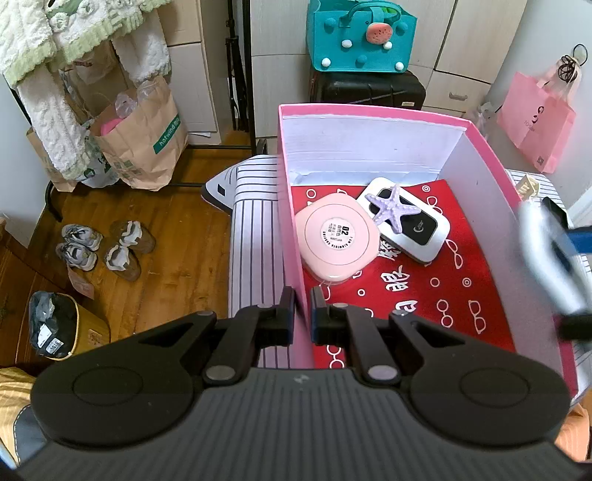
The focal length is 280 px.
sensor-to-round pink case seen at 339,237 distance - 231 mm
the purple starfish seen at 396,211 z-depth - 250 mm
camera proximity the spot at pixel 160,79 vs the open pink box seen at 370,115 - the open pink box seen at 370,115
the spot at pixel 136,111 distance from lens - 695 mm
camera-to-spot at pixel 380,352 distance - 65 mm
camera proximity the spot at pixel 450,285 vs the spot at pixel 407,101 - the spot at pixel 450,285
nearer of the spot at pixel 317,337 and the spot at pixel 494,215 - the spot at pixel 317,337
